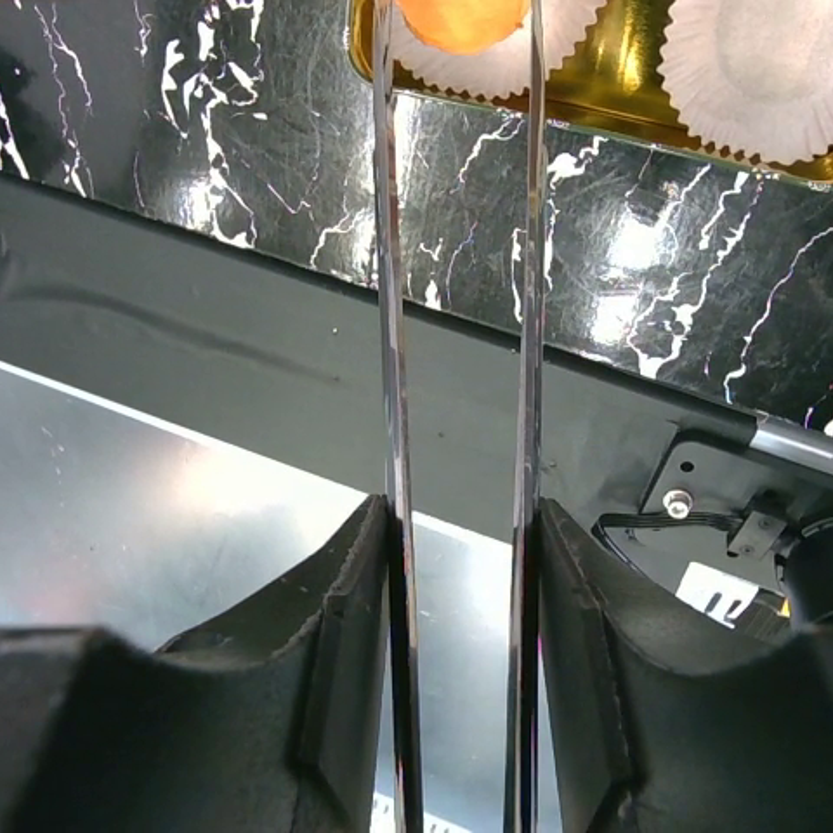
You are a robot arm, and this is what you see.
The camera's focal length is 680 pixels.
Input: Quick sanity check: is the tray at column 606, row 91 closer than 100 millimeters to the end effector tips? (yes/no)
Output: No
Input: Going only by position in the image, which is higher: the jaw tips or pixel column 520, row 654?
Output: The jaw tips
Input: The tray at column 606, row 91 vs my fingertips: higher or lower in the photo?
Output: Higher
